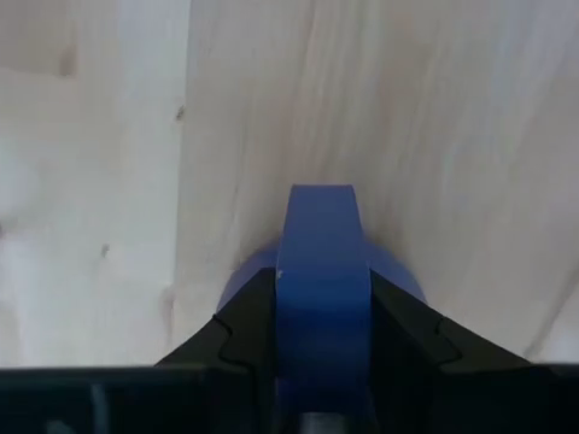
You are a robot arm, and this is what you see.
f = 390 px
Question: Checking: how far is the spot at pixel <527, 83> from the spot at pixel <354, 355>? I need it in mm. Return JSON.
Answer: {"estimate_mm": 132}

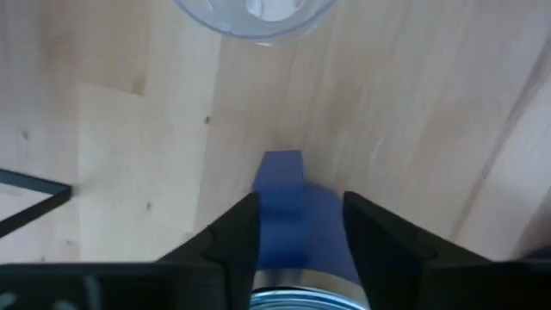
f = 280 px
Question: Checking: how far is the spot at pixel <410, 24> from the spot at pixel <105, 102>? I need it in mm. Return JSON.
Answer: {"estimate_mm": 203}

